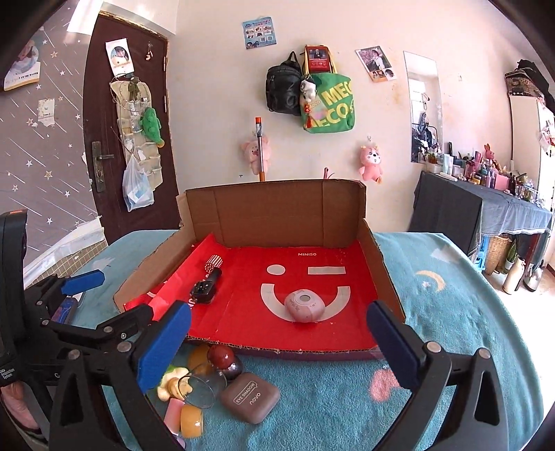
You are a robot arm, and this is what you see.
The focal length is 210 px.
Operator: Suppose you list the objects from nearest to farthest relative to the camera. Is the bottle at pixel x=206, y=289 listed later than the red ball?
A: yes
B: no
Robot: A: yes
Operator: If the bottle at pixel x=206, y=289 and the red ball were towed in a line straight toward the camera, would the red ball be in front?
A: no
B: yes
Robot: B: yes
